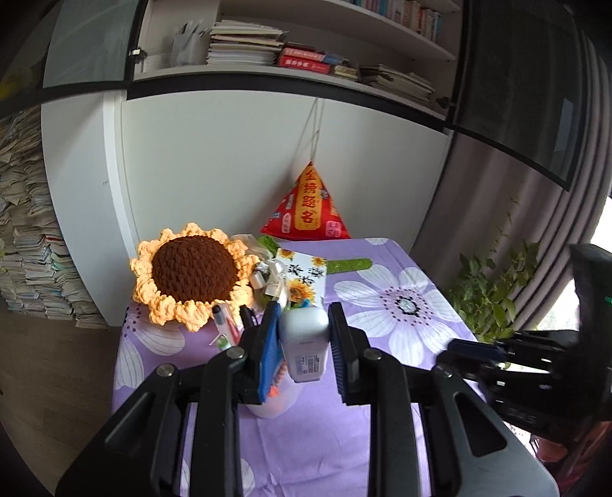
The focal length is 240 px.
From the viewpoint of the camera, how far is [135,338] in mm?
250

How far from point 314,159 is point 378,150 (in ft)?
0.699

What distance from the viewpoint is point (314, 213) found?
1.809 feet

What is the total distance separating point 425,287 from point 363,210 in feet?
1.329

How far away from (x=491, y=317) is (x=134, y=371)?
2.944ft

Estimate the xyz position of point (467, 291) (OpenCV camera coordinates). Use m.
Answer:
(0.450, 0.118, 0.542)

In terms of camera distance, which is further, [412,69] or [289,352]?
[412,69]

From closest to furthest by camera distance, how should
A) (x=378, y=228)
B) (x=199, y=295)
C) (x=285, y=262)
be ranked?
(x=199, y=295) < (x=285, y=262) < (x=378, y=228)

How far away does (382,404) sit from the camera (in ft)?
0.179

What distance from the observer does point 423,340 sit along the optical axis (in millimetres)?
336

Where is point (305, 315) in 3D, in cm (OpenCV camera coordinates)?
(-0.1, 3.1, 10.9)

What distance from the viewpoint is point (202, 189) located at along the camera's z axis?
563 millimetres

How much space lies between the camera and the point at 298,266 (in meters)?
0.395

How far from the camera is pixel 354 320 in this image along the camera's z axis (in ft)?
1.173

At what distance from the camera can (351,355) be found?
0.077m

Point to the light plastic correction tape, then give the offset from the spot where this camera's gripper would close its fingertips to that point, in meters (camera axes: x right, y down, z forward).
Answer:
(305, 341), offset (-0.001, 0.009, -0.025)

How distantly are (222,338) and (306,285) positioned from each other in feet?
0.696

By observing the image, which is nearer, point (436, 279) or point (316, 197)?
point (316, 197)
